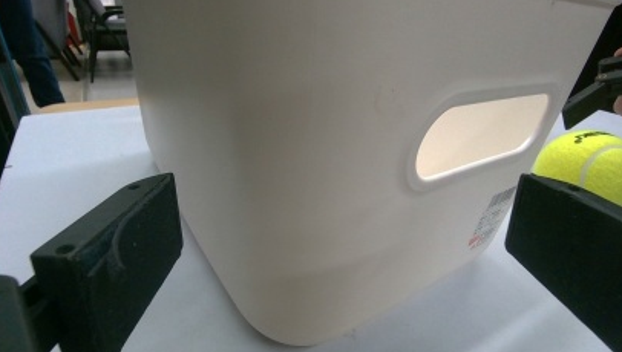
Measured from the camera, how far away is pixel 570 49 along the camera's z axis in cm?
13.6

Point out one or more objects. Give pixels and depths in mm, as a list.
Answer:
- ball (587, 162): 245 mm

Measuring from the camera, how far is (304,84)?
0.274ft

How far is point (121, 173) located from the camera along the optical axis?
0.884 feet

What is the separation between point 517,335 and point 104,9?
2.725 metres

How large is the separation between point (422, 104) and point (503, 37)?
0.118 ft

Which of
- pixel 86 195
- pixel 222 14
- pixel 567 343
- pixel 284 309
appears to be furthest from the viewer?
pixel 86 195

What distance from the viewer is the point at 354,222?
0.115 metres

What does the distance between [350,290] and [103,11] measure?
105.50 inches

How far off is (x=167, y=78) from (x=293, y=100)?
9.3cm

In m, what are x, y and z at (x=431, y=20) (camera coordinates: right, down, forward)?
(0.031, -0.041, 0.087)

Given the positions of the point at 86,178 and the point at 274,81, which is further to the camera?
the point at 86,178

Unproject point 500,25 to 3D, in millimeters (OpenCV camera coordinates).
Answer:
(58, -47, 103)

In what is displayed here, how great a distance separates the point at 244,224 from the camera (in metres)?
0.117

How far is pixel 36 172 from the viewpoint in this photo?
0.262 meters

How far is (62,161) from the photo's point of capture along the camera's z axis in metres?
0.278

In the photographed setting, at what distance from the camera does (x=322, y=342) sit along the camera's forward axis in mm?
159

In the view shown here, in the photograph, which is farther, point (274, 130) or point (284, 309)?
point (284, 309)
